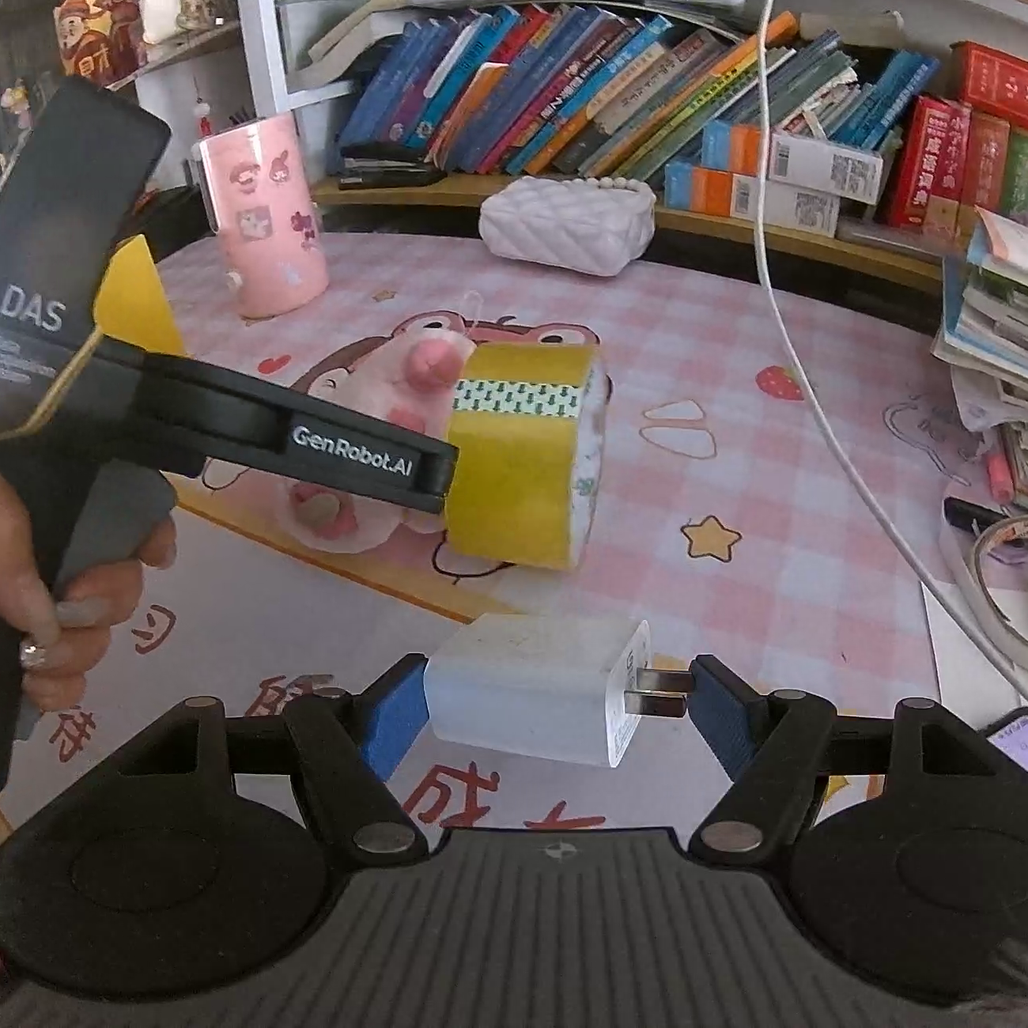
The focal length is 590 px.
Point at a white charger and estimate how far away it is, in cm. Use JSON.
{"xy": [534, 691], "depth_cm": 11.8}
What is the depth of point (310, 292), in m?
0.42
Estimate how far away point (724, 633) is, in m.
0.21
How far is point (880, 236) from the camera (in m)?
0.38
